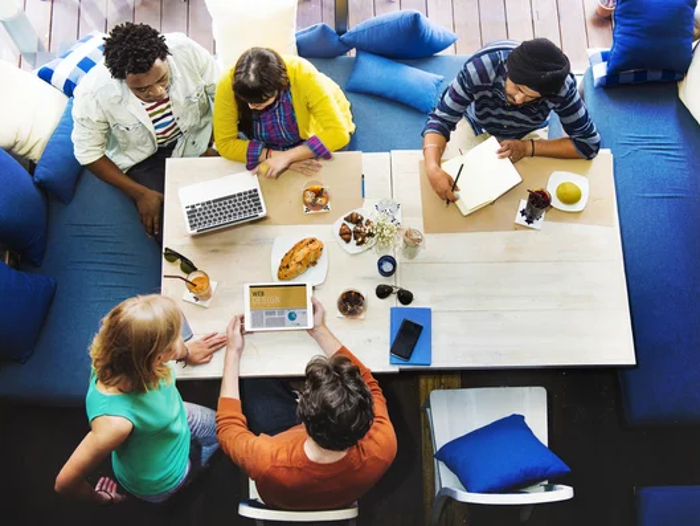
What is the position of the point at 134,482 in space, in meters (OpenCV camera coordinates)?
(-0.69, 0.71, 1.98)

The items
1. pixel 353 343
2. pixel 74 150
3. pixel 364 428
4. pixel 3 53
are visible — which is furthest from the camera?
pixel 3 53

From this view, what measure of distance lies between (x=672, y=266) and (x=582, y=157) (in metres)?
0.66

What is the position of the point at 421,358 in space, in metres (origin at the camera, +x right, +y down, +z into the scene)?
(0.23, 0.31, 1.98)

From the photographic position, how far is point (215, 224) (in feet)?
6.97

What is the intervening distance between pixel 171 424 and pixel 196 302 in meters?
0.40

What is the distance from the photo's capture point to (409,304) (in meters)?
2.04

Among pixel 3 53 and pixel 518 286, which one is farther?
pixel 3 53

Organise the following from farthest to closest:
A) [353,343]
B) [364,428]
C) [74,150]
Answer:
[74,150] > [353,343] > [364,428]

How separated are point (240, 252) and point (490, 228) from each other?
864 mm

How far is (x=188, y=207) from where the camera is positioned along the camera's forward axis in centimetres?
215

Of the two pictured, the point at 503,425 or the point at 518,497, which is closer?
the point at 518,497

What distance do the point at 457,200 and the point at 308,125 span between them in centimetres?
67

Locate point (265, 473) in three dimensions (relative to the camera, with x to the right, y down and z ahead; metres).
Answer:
(-0.24, 0.59, 1.73)

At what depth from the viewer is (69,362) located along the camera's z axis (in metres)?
2.37

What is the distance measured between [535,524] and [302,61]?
2.06m

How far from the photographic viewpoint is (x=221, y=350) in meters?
2.01

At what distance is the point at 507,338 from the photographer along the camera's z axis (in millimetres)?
2011

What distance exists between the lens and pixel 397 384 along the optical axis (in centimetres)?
269

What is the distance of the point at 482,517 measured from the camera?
8.33 ft

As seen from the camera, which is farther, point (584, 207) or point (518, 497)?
point (584, 207)

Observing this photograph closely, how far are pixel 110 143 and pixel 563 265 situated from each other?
1798 mm

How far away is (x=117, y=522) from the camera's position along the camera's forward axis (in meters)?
2.58
